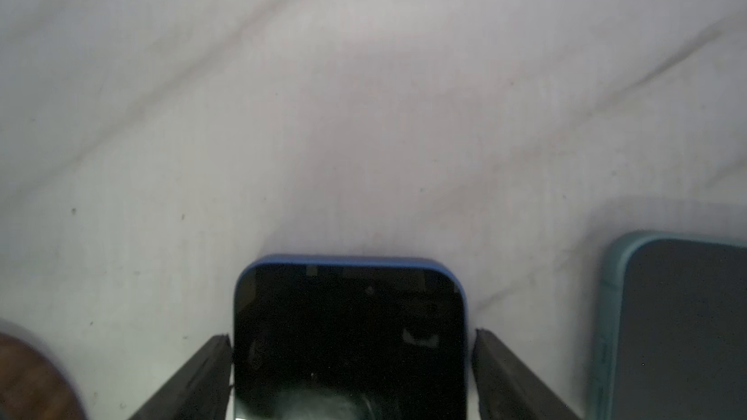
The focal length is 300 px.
What's the sideways correction so the jaws line up with the teal-cased phone at column 692, row 350? Tell me briefly. Best guess: 97 mm right.
From this vantage point, how far off is the teal-cased phone at column 692, row 350? Tell me briefly. About 86 mm.
